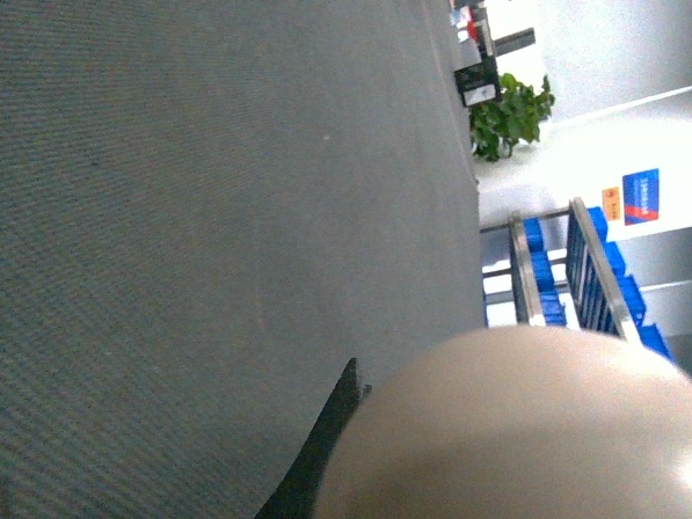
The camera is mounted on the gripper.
### distance from point 19,71 to point 246,321 in mm? No need to be exact. Answer in JSON.
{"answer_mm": 118}

### In this picture, how far from the camera is point 393,83 in mm? No need to be exact. Answer in JSON.
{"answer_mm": 606}

### In terms of depth, which comes first from the camera: point 623,357 or point 246,321? Answer in JSON.
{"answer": "point 623,357"}

### How far from the camera would you say point 400,502 is in mm? No need to be exact. Answer in JSON.
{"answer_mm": 65}

### Work out how far point 19,71 is from the camera's viewpoint. (in mm) No need to be exact. Answer in JSON.
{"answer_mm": 134}

### How far back from point 358,463 is point 88,5 along the optical axis in mm? No need to be exact. Answer in JSON.
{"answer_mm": 91}

